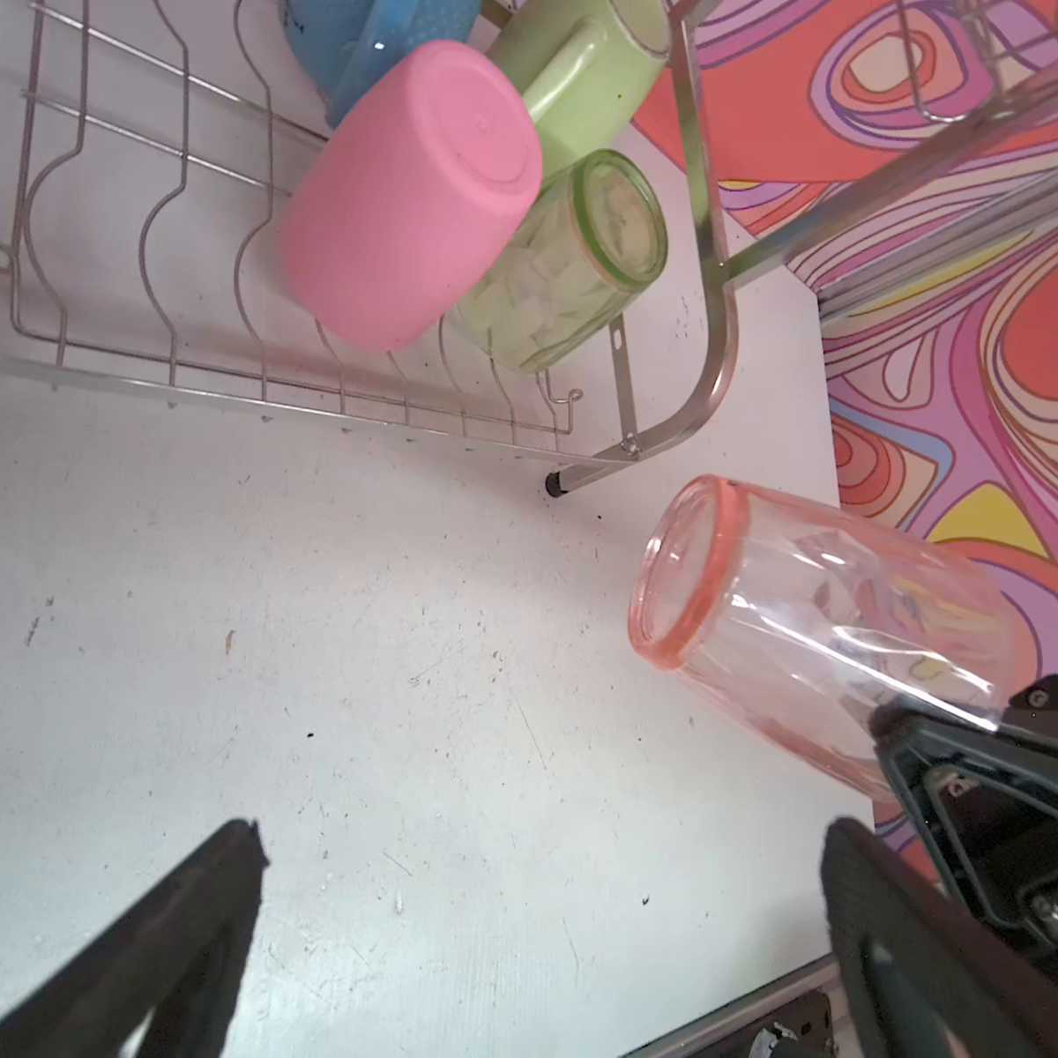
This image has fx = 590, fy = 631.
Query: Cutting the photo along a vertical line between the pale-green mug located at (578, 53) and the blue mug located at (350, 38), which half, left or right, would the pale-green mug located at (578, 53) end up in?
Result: right
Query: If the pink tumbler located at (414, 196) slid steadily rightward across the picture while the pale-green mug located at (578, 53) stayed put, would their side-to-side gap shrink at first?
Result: yes
